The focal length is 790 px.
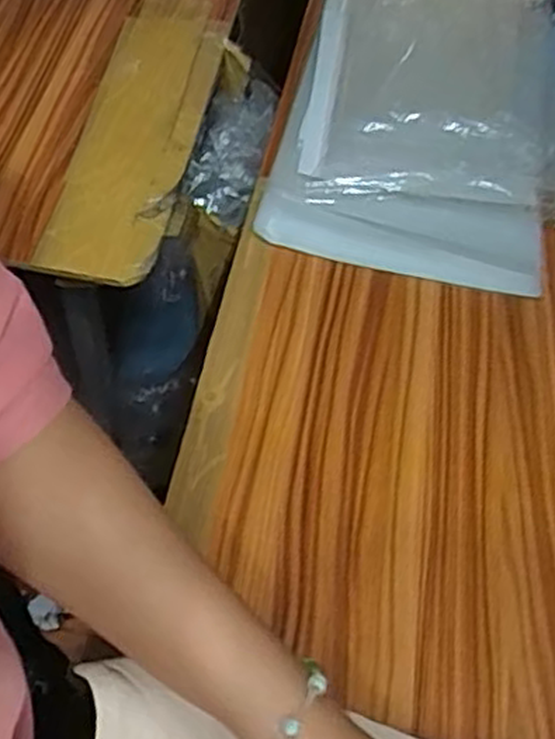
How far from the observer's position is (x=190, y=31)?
0.805 meters

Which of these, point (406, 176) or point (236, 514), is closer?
point (236, 514)

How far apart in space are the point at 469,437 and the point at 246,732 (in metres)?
0.285

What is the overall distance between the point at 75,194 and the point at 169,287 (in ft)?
0.441

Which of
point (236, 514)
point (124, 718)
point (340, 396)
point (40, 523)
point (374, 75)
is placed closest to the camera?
point (40, 523)

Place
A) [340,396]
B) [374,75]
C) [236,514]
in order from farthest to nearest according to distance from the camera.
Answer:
1. [374,75]
2. [340,396]
3. [236,514]

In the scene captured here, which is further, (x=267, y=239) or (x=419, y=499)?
(x=267, y=239)

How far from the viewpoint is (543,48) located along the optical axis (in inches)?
29.27

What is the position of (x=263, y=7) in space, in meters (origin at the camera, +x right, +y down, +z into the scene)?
(-0.017, -0.451, 0.952)

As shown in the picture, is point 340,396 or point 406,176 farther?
point 406,176

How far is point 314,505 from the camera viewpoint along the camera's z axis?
1.665ft

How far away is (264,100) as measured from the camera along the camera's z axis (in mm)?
795

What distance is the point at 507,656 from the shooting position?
46.8 centimetres

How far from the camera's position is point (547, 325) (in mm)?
611

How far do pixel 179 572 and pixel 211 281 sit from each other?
44.4cm

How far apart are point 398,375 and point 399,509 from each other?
4.16 inches

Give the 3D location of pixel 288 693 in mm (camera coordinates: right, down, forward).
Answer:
(4, 130, 328)

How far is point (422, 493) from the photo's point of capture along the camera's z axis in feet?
1.712

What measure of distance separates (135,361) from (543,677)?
473 mm

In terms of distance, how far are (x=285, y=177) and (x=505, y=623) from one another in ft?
1.259

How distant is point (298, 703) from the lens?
12.89 inches

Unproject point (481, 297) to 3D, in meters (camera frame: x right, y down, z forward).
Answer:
(0.160, -0.058, 0.622)

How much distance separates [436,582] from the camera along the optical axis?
488 millimetres
